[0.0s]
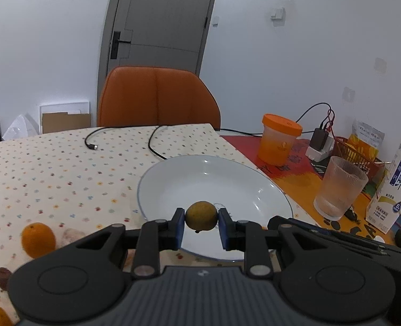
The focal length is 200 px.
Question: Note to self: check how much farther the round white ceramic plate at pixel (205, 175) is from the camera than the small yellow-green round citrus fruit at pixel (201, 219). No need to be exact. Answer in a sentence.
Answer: Along the optical axis, the round white ceramic plate at pixel (205, 175) lies beyond the small yellow-green round citrus fruit at pixel (201, 219) by 19cm.

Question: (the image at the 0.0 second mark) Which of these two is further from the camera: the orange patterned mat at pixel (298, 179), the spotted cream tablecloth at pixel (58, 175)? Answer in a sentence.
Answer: Of the orange patterned mat at pixel (298, 179) and the spotted cream tablecloth at pixel (58, 175), the one with the larger depth is the orange patterned mat.

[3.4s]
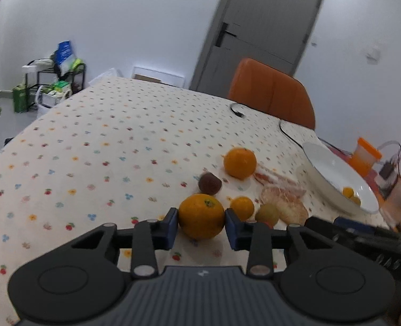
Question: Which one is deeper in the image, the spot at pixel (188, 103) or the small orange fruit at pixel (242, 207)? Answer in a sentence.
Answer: Between the small orange fruit at pixel (242, 207) and the spot at pixel (188, 103), the object deeper in the scene is the spot at pixel (188, 103).

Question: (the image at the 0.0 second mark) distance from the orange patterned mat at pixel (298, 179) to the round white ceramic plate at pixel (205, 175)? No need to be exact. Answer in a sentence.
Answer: The vector from the orange patterned mat at pixel (298, 179) to the round white ceramic plate at pixel (205, 175) has a length of 24cm.

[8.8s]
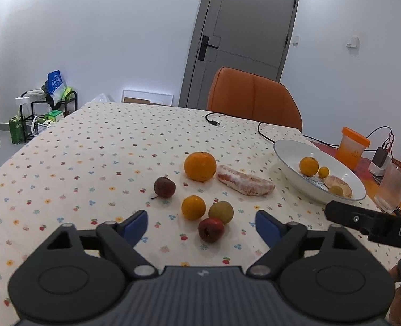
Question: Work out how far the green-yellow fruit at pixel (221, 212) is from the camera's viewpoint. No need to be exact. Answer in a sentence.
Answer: The estimated depth of the green-yellow fruit at pixel (221, 212) from the camera is 19cm.

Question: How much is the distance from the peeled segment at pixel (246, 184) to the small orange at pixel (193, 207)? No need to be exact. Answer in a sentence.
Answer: Between the peeled segment at pixel (246, 184) and the small orange at pixel (193, 207), the distance is 9cm.

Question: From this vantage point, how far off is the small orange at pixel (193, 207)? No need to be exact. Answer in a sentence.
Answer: The small orange at pixel (193, 207) lies at roughly 20cm from the camera.

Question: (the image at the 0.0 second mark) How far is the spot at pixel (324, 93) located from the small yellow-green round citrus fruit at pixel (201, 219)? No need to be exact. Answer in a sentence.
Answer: A string stretched from the spot at pixel (324, 93) to the small yellow-green round citrus fruit at pixel (201, 219) would measure 87cm.

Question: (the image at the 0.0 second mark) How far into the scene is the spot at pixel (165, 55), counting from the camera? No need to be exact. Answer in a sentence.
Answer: From the lens, the spot at pixel (165, 55) is about 149cm away.

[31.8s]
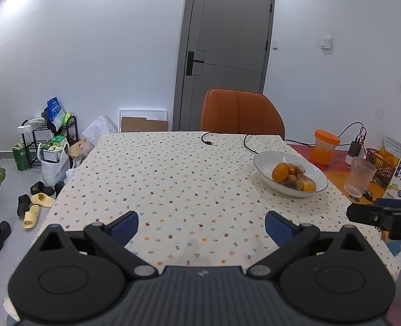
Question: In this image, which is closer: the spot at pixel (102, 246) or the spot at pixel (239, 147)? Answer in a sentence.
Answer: Comparing how far the spot at pixel (102, 246) and the spot at pixel (239, 147) are from the camera, the nearer is the spot at pixel (102, 246).

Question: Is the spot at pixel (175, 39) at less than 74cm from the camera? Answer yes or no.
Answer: no

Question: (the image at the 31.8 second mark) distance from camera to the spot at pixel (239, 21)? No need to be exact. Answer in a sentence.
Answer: The spot at pixel (239, 21) sits 153cm from the camera.

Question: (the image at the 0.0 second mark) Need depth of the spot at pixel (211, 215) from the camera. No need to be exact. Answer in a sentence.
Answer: The depth of the spot at pixel (211, 215) is 13cm.

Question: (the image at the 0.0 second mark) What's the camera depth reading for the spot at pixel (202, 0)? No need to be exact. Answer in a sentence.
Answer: From where the picture was taken, the spot at pixel (202, 0) is about 132cm away.

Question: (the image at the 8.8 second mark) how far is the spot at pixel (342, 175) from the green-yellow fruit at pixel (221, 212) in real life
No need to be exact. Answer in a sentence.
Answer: The actual distance between the green-yellow fruit at pixel (221, 212) and the spot at pixel (342, 175) is close to 32cm.

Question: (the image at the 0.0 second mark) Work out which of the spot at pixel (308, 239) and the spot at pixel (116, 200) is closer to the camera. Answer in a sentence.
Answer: Checking the spot at pixel (308, 239) against the spot at pixel (116, 200), the one with less depth is the spot at pixel (308, 239).

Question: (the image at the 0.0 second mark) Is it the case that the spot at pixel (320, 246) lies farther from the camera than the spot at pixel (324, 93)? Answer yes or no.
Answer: no

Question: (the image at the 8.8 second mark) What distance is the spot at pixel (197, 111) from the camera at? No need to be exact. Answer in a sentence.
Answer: Relative to the camera, the spot at pixel (197, 111) sits at a depth of 57cm.

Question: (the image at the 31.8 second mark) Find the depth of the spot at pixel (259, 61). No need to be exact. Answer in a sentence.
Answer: The camera's distance to the spot at pixel (259, 61) comes out to 176cm.

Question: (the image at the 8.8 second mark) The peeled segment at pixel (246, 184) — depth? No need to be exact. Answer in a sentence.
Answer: The range from the camera to the peeled segment at pixel (246, 184) is 26cm.

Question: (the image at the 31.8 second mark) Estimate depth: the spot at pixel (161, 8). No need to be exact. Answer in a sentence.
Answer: From where the picture was taken, the spot at pixel (161, 8) is about 138cm away.

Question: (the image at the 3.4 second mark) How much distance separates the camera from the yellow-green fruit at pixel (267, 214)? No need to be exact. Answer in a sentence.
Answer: As far as I can tell, the yellow-green fruit at pixel (267, 214) is 18cm from the camera.

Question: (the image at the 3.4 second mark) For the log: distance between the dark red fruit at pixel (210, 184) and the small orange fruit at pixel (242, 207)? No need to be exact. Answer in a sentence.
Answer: The distance separating the dark red fruit at pixel (210, 184) and the small orange fruit at pixel (242, 207) is roughly 4cm.

